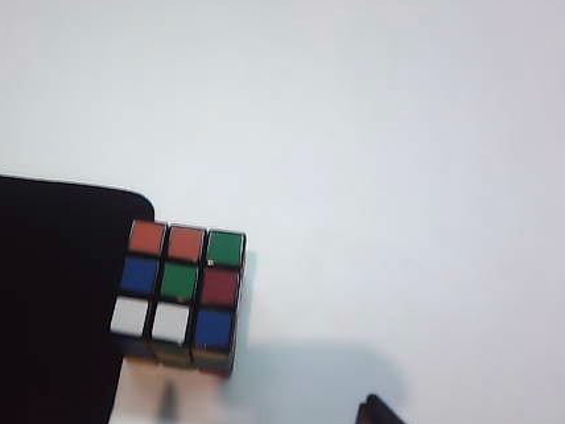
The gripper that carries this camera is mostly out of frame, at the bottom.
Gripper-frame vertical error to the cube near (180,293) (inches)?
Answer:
The up/down move of the end effector in its own frame that lines it up with the cube near (180,293) is 4.1 inches down.
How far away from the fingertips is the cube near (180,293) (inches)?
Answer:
The distance from the fingertips to the cube near (180,293) is 7.0 inches.
